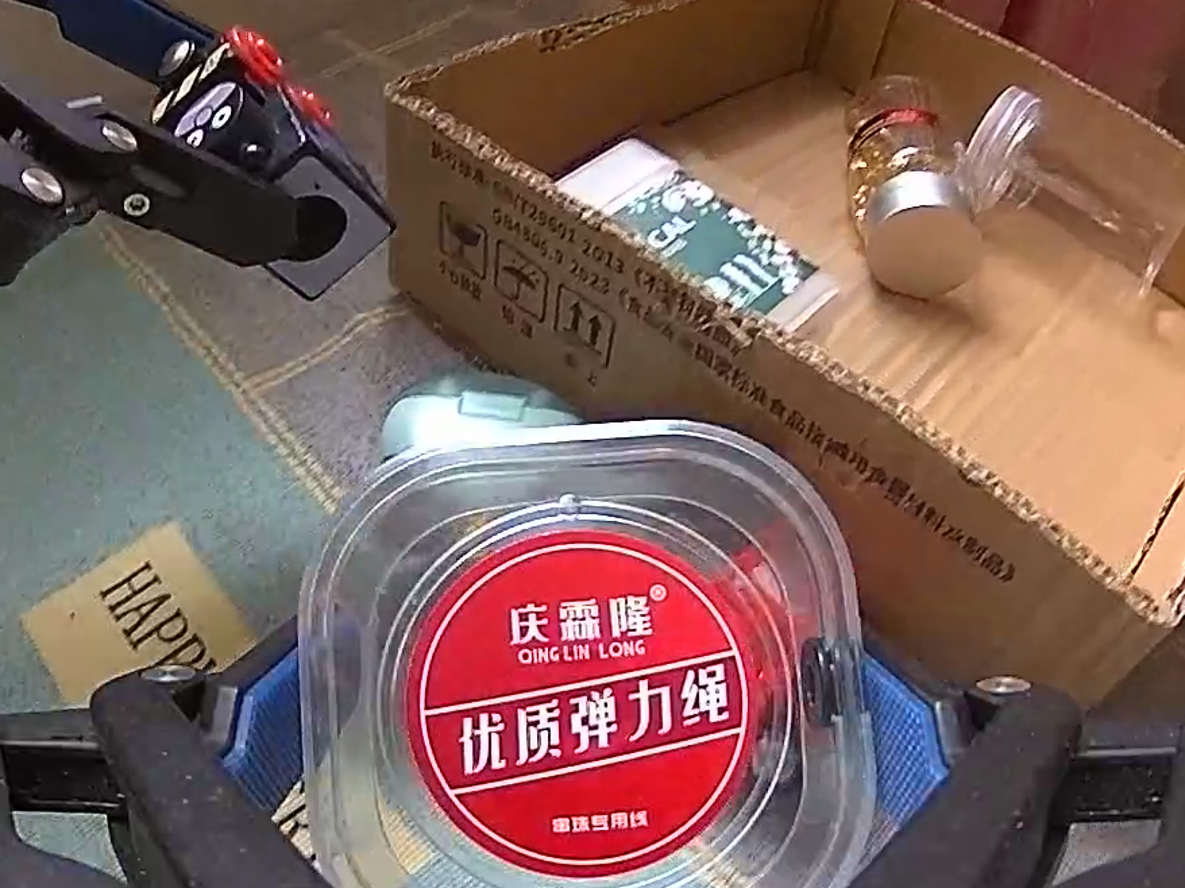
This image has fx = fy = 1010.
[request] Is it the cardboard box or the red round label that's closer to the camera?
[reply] the red round label
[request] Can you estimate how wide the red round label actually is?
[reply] 4.0 cm
